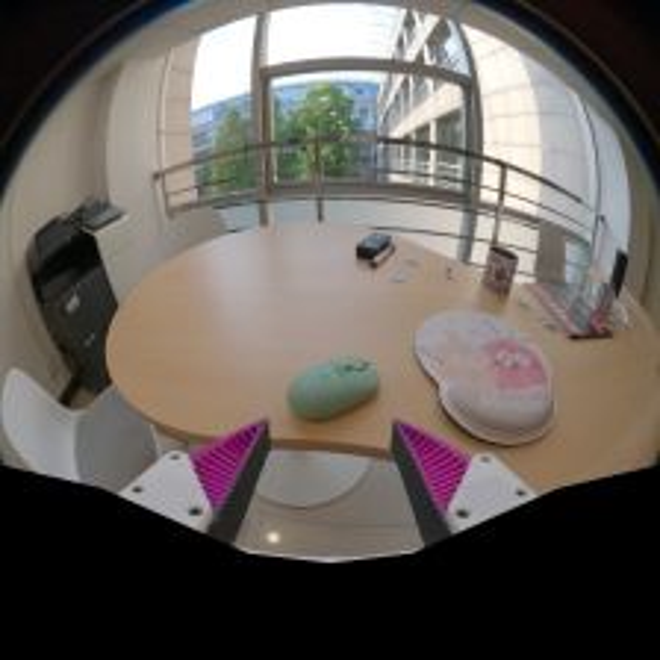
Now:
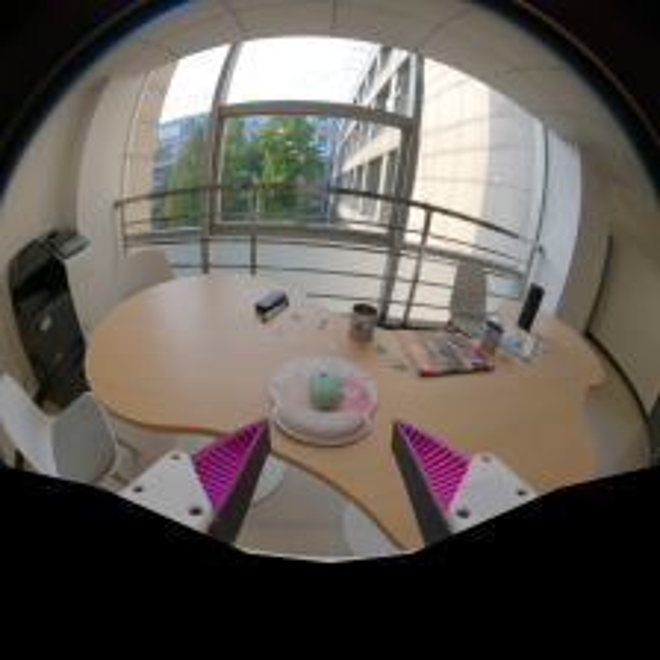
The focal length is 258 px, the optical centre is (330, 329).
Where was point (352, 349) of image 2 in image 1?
[495, 302]
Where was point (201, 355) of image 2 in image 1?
[291, 312]
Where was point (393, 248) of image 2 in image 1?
[469, 206]
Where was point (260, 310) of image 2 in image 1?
[363, 255]
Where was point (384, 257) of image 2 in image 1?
[461, 215]
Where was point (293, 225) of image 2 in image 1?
[360, 181]
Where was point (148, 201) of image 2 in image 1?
[192, 168]
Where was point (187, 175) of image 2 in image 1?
[233, 136]
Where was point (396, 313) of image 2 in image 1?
hidden
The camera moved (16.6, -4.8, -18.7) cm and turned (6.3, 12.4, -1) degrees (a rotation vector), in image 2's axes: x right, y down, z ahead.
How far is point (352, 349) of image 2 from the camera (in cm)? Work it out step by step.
In image 1: (495, 302)
Lens distortion: too large to triangulate
Depth by eye ≈ 67.2 cm
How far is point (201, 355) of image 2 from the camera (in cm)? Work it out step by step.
In image 1: (291, 312)
Lens distortion: too large to triangulate
Depth by eye ≈ 57.6 cm
